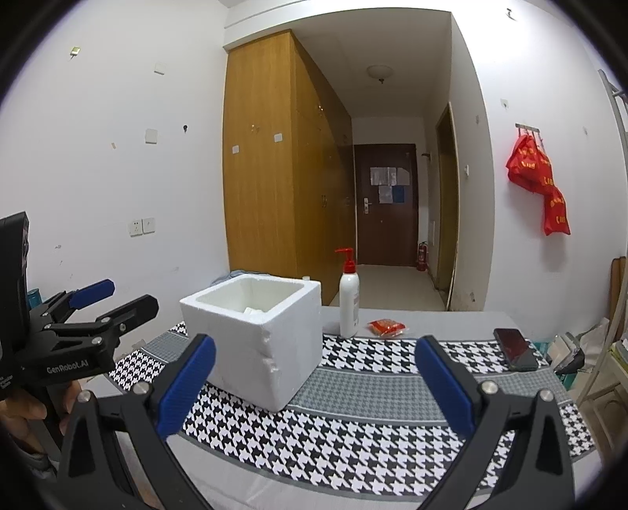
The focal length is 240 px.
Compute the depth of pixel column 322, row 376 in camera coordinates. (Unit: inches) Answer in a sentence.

The camera is separated from pixel column 322, row 376 by 15.8 inches.

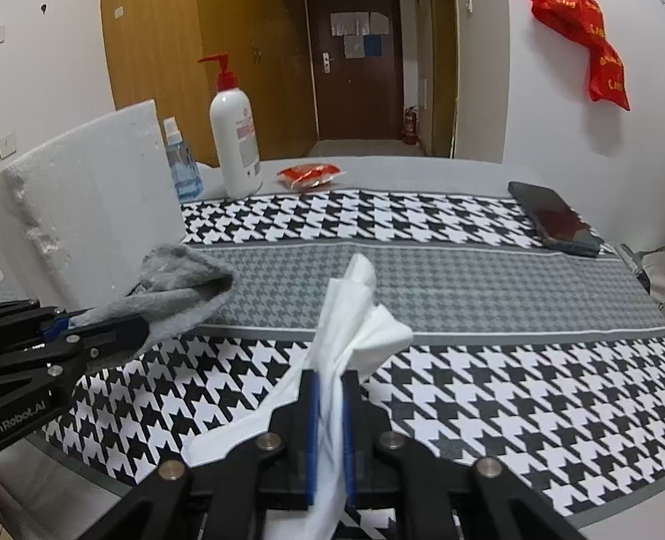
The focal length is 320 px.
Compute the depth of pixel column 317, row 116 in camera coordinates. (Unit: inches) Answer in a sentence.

The camera is separated from pixel column 317, row 116 by 139.7 inches.

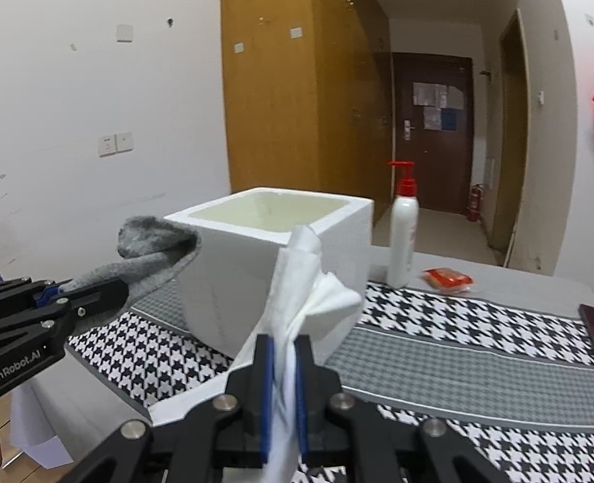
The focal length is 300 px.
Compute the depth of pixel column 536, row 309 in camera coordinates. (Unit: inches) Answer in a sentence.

The camera is separated from pixel column 536, row 309 by 14.8 inches.

